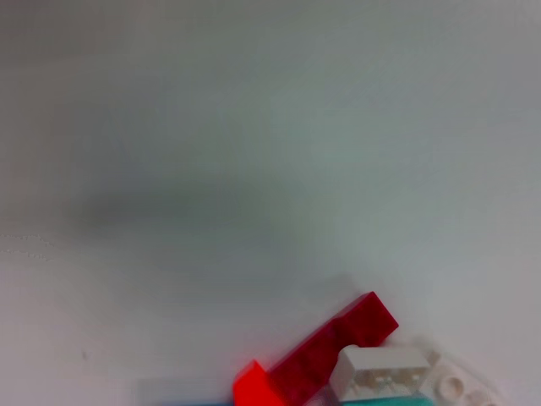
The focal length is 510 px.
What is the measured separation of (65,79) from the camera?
201 millimetres

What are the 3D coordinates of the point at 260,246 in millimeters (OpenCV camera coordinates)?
(-2, 15, 195)

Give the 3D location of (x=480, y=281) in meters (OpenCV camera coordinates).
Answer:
(0.080, 0.028, 0.193)

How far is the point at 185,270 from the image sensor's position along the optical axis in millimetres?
195

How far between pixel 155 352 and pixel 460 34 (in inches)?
6.57

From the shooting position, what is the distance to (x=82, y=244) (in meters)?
0.196

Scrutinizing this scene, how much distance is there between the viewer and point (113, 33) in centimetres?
20.2

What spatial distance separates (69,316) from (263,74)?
118 millimetres

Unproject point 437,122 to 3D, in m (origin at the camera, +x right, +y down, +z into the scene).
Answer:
(0.066, -0.032, 0.197)

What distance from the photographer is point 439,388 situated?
0.597 feet

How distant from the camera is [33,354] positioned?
193mm

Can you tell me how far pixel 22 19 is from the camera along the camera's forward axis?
20.3 cm

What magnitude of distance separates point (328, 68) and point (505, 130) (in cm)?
7.1

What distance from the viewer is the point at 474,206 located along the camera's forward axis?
7.66 inches

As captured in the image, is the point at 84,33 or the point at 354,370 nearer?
the point at 354,370

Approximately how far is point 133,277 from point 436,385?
0.116 meters

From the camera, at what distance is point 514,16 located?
0.654 feet

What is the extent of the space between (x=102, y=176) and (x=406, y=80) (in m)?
0.122

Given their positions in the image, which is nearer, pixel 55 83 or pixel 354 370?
pixel 354 370

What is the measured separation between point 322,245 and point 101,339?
89 millimetres
